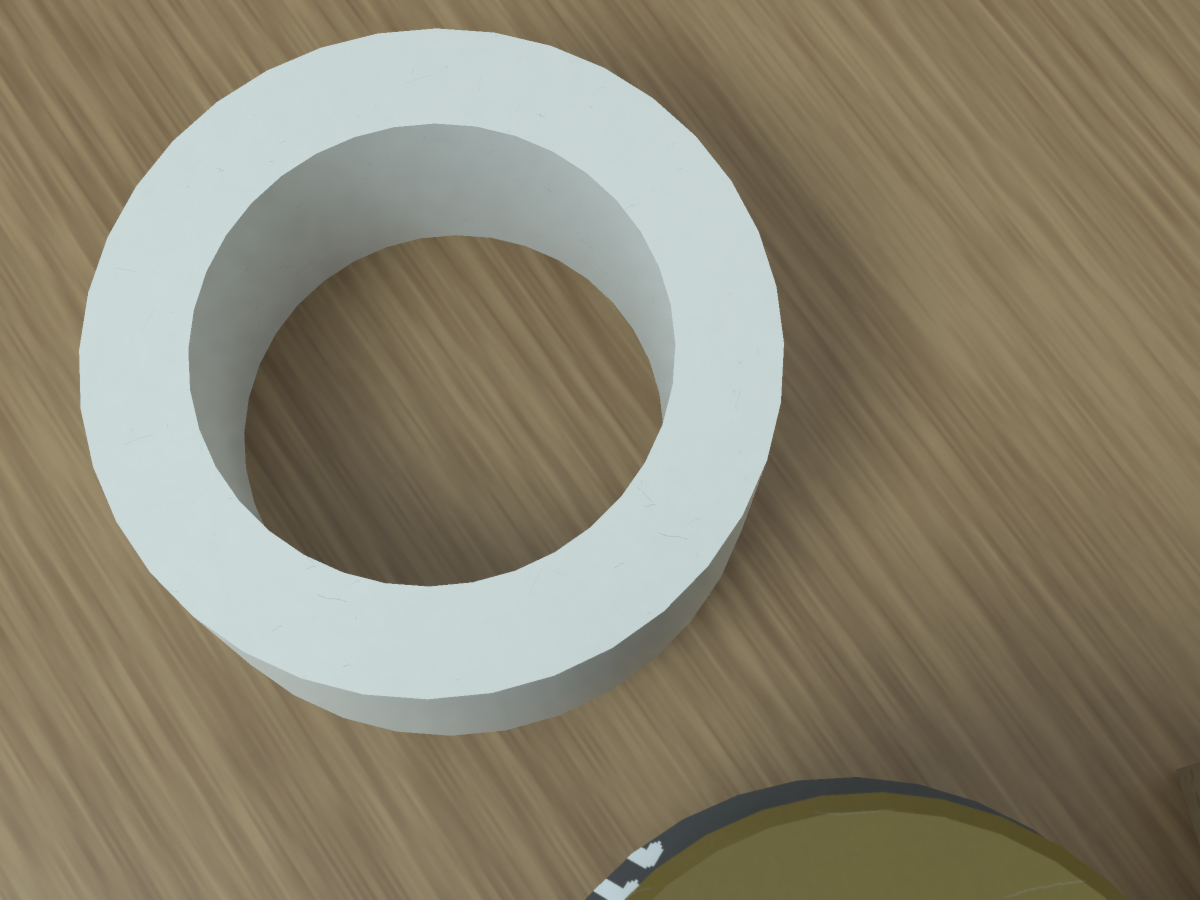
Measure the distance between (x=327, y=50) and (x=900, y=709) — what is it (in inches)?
5.84

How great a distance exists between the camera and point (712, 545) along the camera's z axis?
0.278 metres

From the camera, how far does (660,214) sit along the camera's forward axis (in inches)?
11.52

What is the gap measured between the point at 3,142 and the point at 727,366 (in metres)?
0.153

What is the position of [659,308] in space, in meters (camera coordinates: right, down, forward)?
(0.010, -0.023, 0.303)

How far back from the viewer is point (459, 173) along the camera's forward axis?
1.034ft

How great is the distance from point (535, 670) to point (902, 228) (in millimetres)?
122

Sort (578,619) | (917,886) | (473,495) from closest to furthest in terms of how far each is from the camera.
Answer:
(917,886)
(578,619)
(473,495)

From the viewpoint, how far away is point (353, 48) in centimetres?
30.0

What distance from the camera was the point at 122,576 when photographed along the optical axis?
0.325 metres

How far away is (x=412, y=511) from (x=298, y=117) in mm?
74

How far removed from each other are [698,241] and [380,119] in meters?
0.055

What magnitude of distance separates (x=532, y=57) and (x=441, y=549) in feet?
0.289

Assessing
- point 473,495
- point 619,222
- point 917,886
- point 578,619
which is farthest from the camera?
point 473,495

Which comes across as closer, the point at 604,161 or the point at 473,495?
the point at 604,161

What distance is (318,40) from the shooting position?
1.159 feet

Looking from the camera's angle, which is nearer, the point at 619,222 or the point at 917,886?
the point at 917,886

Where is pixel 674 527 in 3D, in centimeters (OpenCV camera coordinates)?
(1.1, 1.2, 27.9)

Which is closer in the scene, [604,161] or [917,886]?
[917,886]

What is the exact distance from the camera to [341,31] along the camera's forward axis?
1.160ft

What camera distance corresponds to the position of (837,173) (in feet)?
1.137

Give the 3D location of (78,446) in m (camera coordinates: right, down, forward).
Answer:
(-0.094, -0.001, 0.332)

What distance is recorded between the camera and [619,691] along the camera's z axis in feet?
1.052
